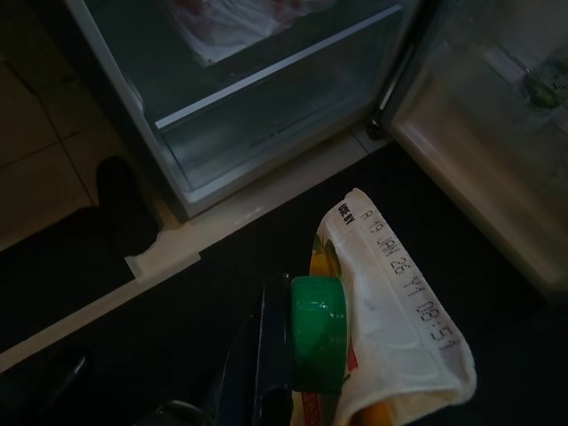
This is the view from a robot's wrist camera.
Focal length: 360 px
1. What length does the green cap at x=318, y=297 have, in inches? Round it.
close to 1 in
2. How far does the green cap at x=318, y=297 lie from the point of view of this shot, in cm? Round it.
It's about 9 cm away.
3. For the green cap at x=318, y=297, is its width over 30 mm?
nope
